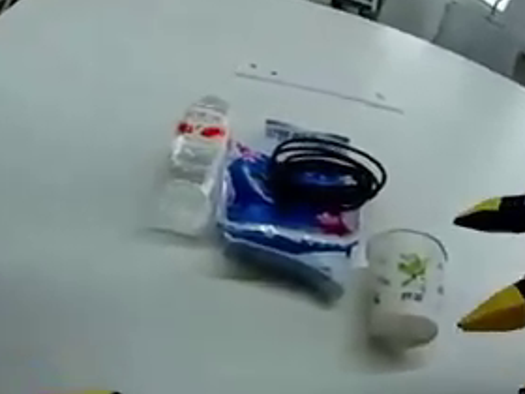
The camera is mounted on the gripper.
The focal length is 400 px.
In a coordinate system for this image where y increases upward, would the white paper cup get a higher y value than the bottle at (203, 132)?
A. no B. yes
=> A
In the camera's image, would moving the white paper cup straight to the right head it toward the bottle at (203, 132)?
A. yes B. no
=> B
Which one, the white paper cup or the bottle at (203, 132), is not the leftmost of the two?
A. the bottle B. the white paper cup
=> B
